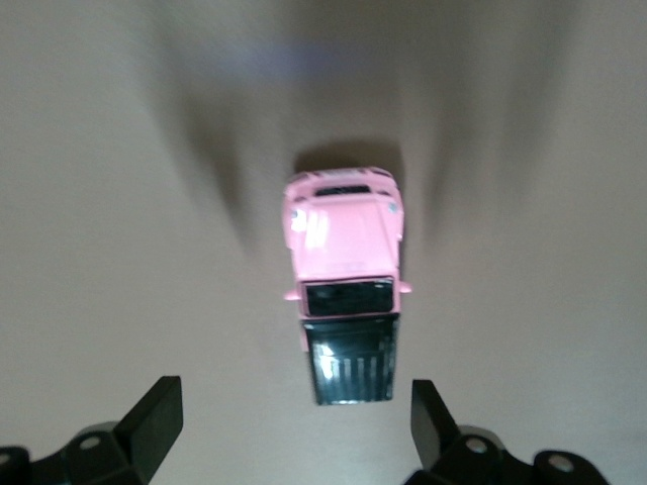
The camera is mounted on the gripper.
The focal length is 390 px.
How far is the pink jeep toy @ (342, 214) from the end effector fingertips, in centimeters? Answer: 7.4 centimeters.
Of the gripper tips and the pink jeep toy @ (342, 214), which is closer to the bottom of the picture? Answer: The gripper tips.
